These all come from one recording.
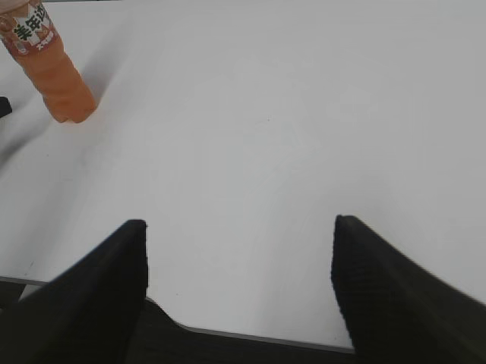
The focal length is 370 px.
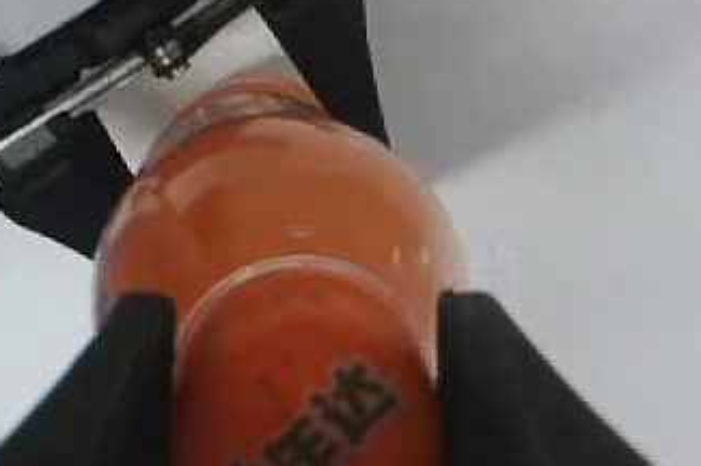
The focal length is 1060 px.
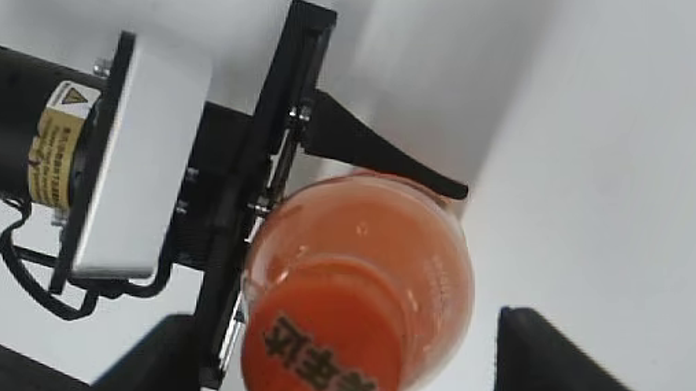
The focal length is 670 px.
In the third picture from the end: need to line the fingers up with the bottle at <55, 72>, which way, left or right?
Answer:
It's left for the bottle at <55, 72>.
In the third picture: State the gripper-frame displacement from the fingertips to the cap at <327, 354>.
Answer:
Go 0.4 centimeters left, 0.4 centimeters up and 0.2 centimeters back.
